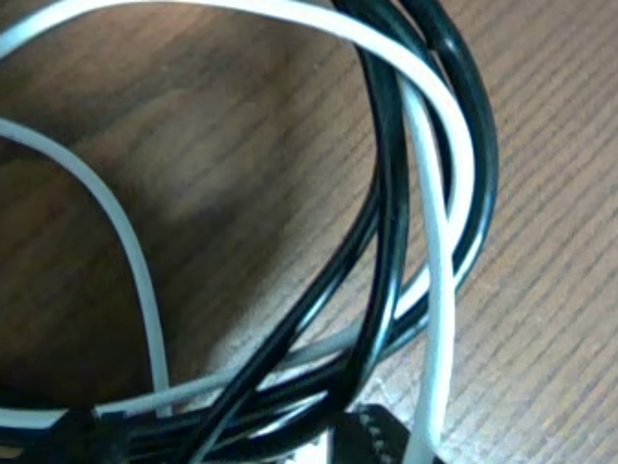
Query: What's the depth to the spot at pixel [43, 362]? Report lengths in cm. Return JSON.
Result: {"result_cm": 11}
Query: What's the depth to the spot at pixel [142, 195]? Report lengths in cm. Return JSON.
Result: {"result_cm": 11}
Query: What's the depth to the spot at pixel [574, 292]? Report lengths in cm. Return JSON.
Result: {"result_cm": 16}
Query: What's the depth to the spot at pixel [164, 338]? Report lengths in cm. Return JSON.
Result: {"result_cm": 12}
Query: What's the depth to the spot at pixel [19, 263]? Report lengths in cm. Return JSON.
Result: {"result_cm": 11}
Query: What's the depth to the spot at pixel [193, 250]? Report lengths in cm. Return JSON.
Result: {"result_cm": 12}
